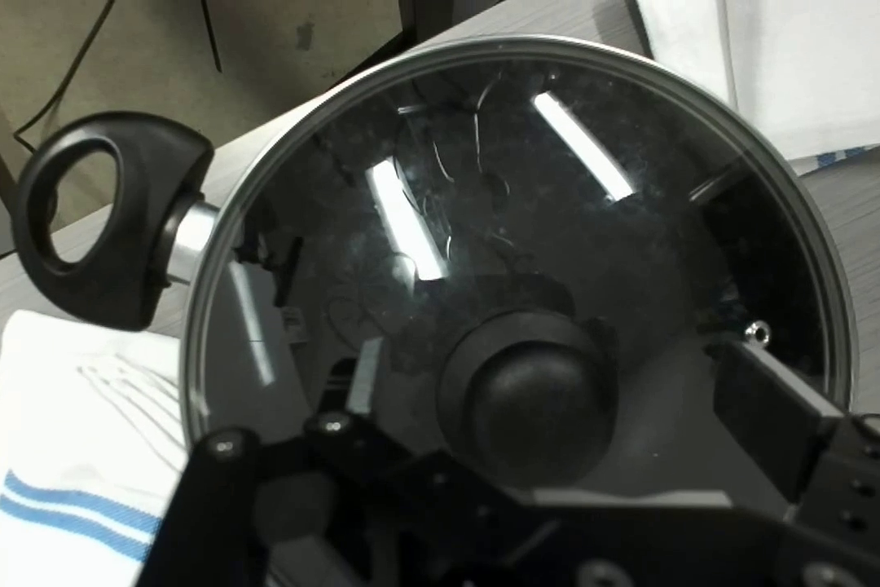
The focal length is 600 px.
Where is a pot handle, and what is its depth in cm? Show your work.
Pixel: (141, 236)
Endpoints: (65, 311), (135, 112)
Size in pixels = sqrt((135 - 65)**2 + (311 - 112)**2) = 211 px
True size ~ 7.8 cm
Depth = focal length * true size / size in pixels = 600 * 7.8 / 211 = 22.2 cm
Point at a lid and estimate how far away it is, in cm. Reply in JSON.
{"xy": [585, 244], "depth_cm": 21.1}
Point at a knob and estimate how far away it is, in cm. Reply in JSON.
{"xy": [539, 399], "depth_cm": 17.0}
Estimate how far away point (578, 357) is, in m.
0.175
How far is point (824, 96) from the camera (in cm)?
30.0
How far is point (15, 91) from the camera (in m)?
1.161
